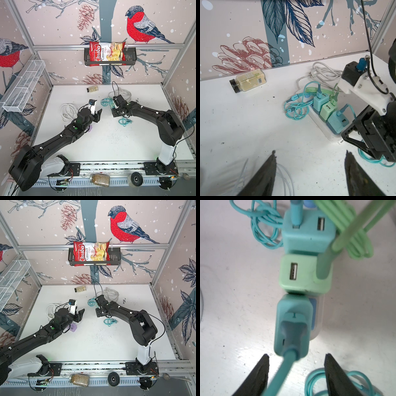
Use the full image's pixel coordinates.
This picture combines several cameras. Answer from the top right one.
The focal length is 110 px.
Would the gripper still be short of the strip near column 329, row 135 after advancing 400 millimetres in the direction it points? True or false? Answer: False
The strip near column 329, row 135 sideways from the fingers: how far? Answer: 5.4 centimetres to the right
